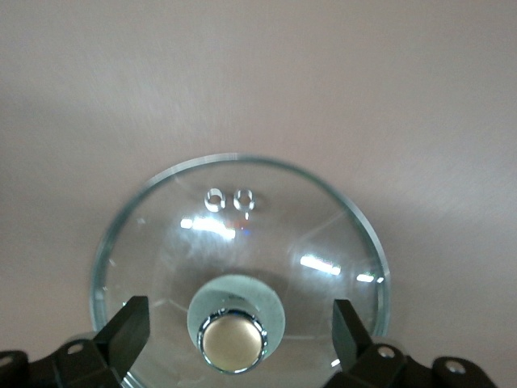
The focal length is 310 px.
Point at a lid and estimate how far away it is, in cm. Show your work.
Location: (241, 246)
Edges: (94, 270), (388, 270)
Size in the image = 388 - 94 = 294 px
Physical size ~ 23.9 cm
Depth = focal length * physical size / size in the image = 310 * 23.9 / 294 = 25.2 cm
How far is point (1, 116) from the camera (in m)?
0.238
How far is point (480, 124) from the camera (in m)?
0.242
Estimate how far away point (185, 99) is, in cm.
23.8
